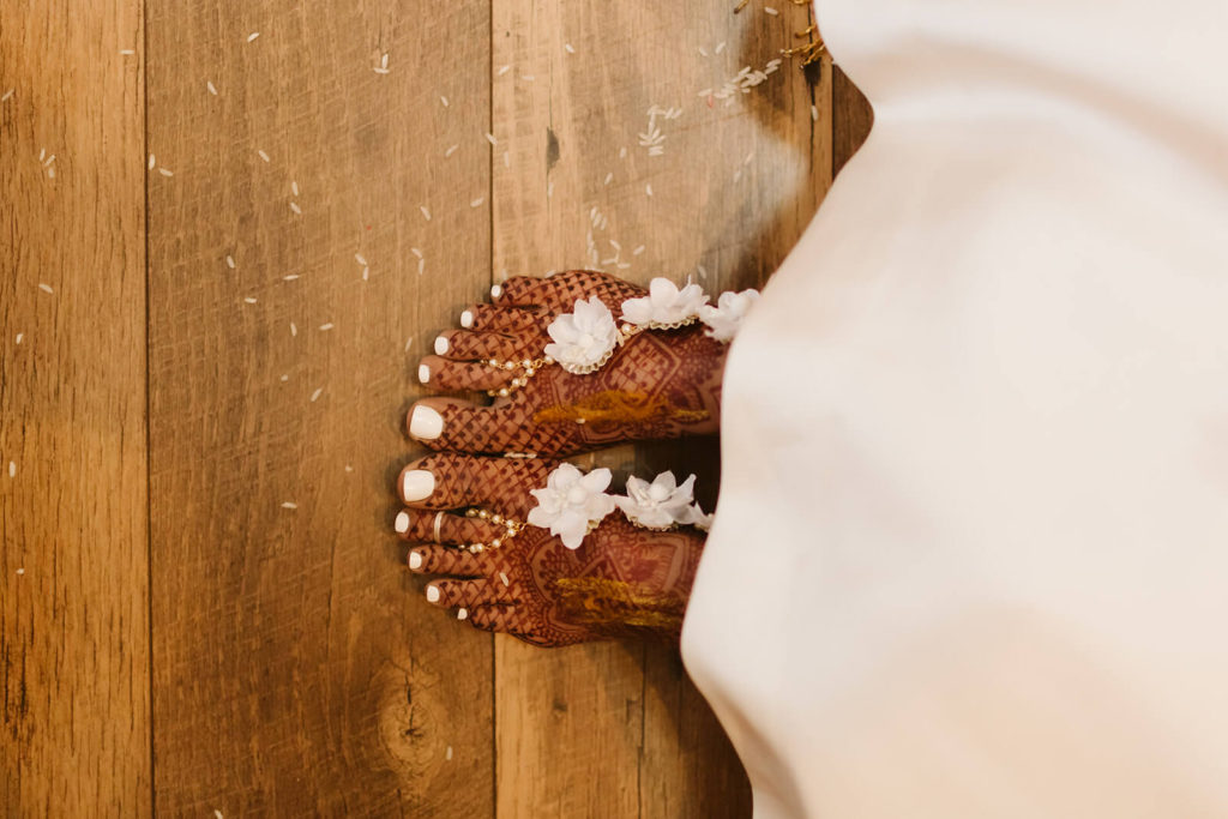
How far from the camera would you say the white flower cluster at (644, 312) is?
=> About 622 mm from the camera.
